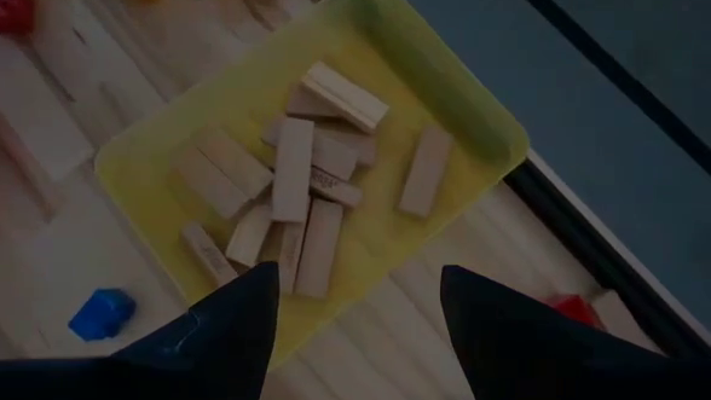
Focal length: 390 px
**Question:** After mirroring the image top-to-bottom, on which side of the gripper, right or left, would the tan wooden block near (253, 227) sit?
**Answer:** Left

**Question:** If fog creeps into the image from the top edge, which of the pale wooden block near (295, 135) or the tan wooden block near (253, 227) is swallowed first?
**Answer:** The pale wooden block

